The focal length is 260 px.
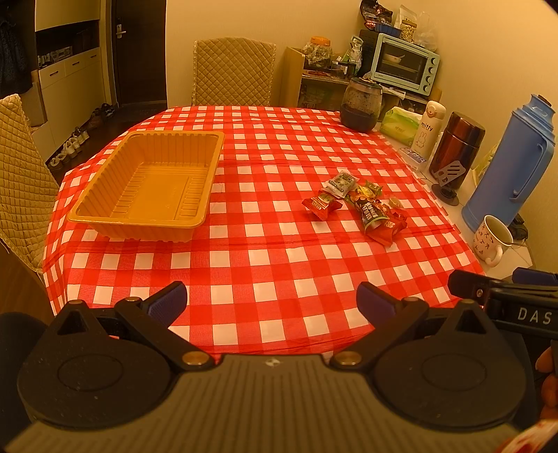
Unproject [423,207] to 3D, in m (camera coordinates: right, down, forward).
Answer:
(0.336, -0.027, 0.505)

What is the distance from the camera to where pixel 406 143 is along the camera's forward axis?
752 millimetres

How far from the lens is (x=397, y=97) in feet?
4.037

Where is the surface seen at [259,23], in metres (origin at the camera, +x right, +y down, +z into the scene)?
(-0.072, -1.149, 1.202)

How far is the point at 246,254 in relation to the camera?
367 millimetres

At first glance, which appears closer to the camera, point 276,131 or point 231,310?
point 231,310

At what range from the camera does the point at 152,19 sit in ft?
6.877

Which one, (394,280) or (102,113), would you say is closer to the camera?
(394,280)

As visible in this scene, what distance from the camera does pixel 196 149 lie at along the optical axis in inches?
19.86

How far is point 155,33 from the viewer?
223.1 cm

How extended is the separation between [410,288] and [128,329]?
0.383 meters

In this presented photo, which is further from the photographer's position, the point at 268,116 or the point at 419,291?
the point at 268,116

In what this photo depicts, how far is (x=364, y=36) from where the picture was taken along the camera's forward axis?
1.182m

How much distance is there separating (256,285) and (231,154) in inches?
13.12

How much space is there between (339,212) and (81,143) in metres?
2.611

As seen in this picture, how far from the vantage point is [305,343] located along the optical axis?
10.97 inches

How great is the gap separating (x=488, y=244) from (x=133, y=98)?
142.96 inches

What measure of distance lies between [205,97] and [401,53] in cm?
114.4

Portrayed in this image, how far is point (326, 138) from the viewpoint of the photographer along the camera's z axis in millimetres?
679

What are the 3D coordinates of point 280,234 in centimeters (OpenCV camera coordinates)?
(1.3, 2.2, 40.2)

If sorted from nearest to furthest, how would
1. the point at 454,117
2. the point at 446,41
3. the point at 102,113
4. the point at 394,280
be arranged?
1. the point at 394,280
2. the point at 454,117
3. the point at 446,41
4. the point at 102,113

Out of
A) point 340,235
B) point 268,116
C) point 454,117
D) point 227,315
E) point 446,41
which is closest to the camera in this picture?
point 227,315

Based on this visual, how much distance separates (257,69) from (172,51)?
0.566 meters
